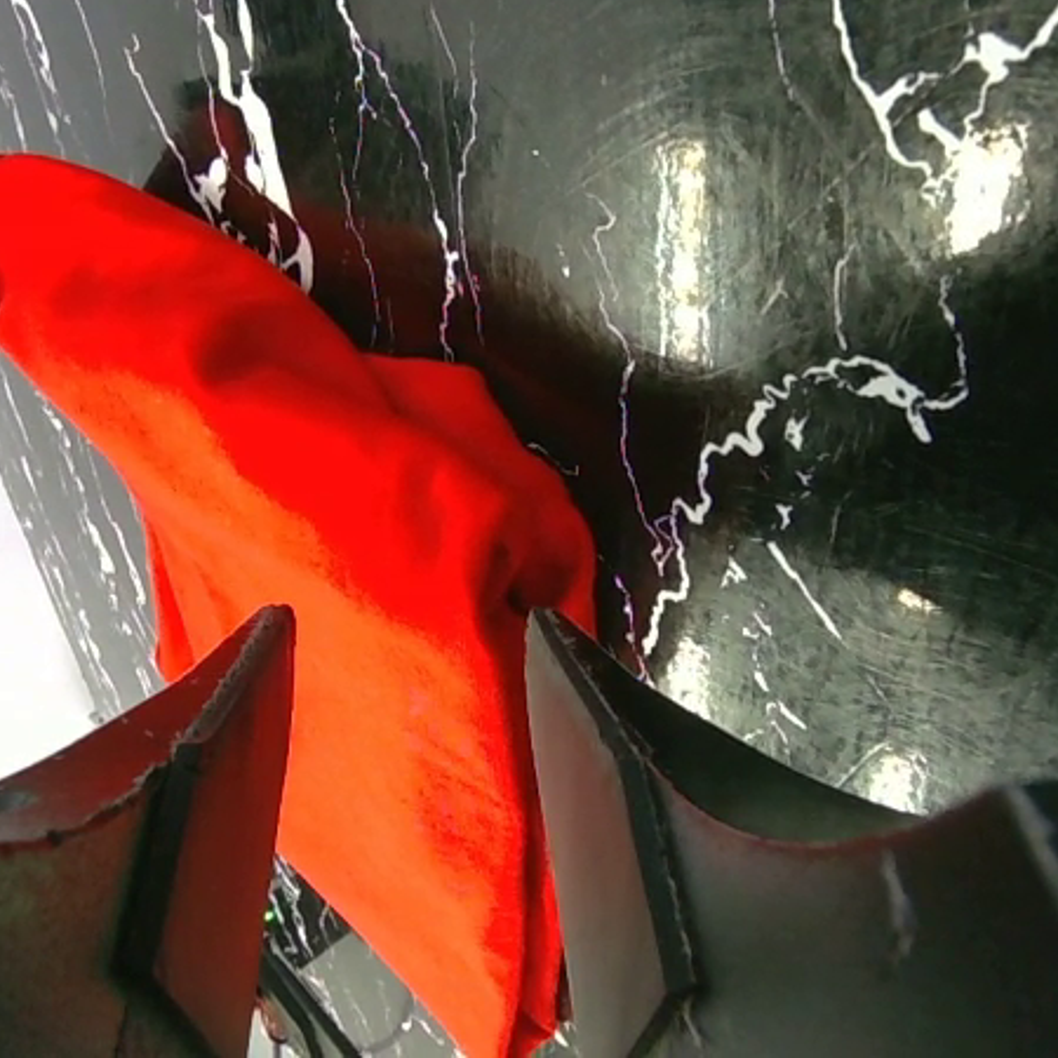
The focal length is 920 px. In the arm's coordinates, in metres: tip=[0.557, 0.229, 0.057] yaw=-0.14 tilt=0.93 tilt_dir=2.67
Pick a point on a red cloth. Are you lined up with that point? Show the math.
Red cloth: pixel (327, 480)
Going straight down, the gripper lands at: (446, 602)
Gap right in the image ≈ -0.029 m
Gap up in the image ≈ 0.011 m
Image right, in the arm's axes = (cos(yaw), sin(yaw)) = (cos(-0.14), sin(-0.14)) = (0.990, -0.140)
Image up, in the arm's axes = (-sin(yaw), cos(yaw)) = (0.140, 0.990)
Move = gap right × image right + gap up × image up = -0.029 × (0.990, -0.140) + 0.011 × (0.140, 0.990) = (-0.027, 0.015) m
Target = tip + move = (0.557, 0.229) + (-0.027, 0.015) = (0.530, 0.244) m
Distance to move = √((-0.027)² + 0.015²) = 0.031 m
Lined up (within 0.02 m)? 0.031 ≥ 0.02, so no
